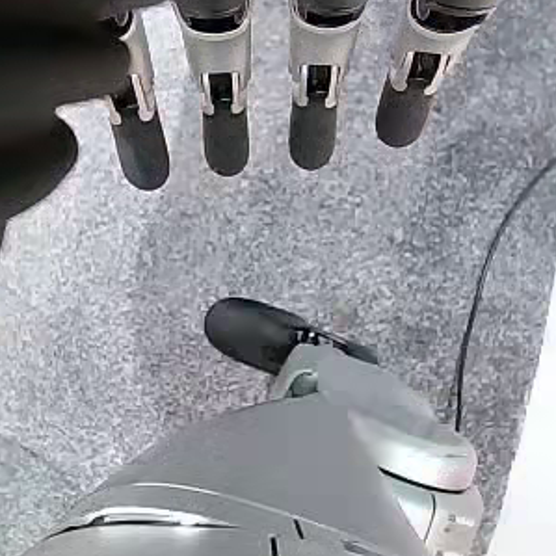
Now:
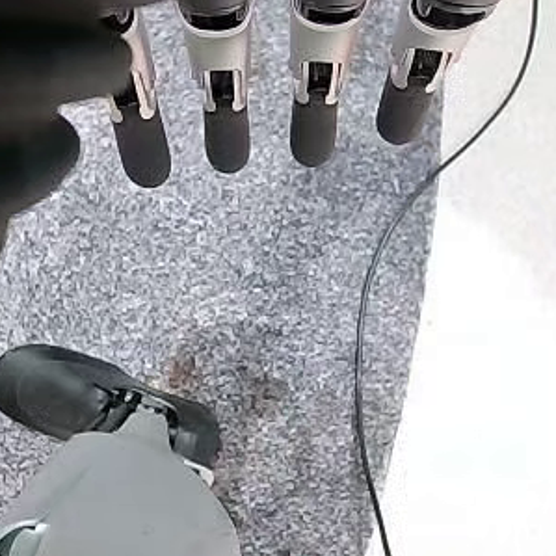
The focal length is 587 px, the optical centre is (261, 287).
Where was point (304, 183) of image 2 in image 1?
[445, 163]
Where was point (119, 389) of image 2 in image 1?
[304, 329]
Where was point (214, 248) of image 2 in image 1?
[370, 220]
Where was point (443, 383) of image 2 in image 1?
out of view
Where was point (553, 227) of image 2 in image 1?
out of view
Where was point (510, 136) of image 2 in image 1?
out of view
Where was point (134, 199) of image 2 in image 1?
[306, 184]
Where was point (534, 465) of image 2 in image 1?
out of view
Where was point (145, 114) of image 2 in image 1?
on the gripper
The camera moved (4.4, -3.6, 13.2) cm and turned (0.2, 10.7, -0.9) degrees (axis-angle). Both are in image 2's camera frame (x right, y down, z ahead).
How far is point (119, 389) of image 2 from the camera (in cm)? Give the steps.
Same point in image 1: (304, 329)
Lens distortion: small
Without the rotation = (304, 329) rotated by (-0.2, -10.7, 0.9) degrees = (193, 331)
Parallax in x = 193 - 119 = 74 px
Pixels from centre = 193 - 261 = -68 px
Depth = (focal length × move right - pixels from centre × move ahead) / parallax = (587 × 4.4 - (-68) × 13.2) / 74 = (2582.8 - (-897.6)) / 74 = 3480.4 / 74 = 47.0 cm
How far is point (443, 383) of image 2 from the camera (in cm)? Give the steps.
Same point in image 1: out of view, so can't triangulate
Depth by eye ≈ 56.1 cm
